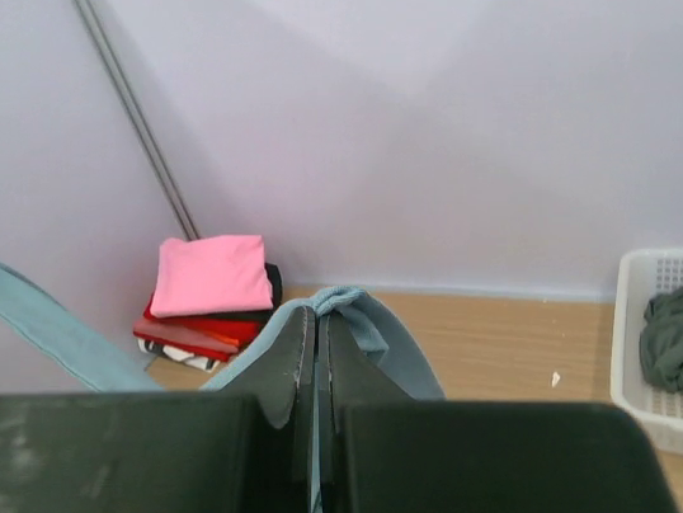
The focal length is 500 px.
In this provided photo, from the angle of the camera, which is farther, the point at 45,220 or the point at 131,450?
the point at 45,220

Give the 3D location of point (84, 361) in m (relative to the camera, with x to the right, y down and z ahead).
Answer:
(-0.233, 0.095, 0.441)

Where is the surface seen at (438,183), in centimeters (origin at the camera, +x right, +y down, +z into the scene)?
(17.6, -13.3, 91.1)

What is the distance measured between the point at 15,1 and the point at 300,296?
78.5 cm

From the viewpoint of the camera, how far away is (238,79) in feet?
3.118

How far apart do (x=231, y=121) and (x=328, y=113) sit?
0.735 ft

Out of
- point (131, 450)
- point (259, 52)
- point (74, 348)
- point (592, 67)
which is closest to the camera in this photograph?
point (131, 450)

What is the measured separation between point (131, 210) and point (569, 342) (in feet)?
3.040

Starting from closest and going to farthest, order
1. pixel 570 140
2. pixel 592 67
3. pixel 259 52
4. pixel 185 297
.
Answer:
pixel 592 67 < pixel 570 140 < pixel 259 52 < pixel 185 297

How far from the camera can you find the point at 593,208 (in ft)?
2.703

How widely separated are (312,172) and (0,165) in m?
0.566

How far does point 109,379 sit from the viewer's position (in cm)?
44.0

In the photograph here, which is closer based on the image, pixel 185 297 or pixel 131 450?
pixel 131 450

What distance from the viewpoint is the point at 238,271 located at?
40.01 inches

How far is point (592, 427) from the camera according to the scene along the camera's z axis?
3.4 centimetres

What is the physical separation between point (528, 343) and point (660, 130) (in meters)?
0.379

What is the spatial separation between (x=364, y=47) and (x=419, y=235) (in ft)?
1.209

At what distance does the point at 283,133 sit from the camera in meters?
0.981

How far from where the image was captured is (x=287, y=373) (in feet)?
0.294

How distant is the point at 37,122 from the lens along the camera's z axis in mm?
907

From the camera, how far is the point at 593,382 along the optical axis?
2.452 ft

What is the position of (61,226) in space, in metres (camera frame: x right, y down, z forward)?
(-0.554, -0.059, 0.961)

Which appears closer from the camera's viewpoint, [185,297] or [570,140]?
[570,140]
